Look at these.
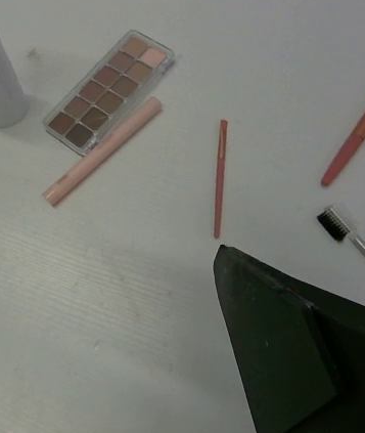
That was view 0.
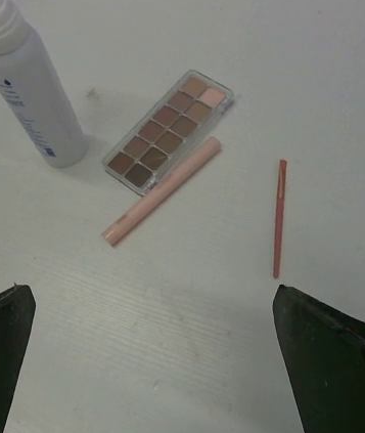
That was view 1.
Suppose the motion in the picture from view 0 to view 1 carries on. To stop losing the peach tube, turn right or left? right
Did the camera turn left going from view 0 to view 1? yes
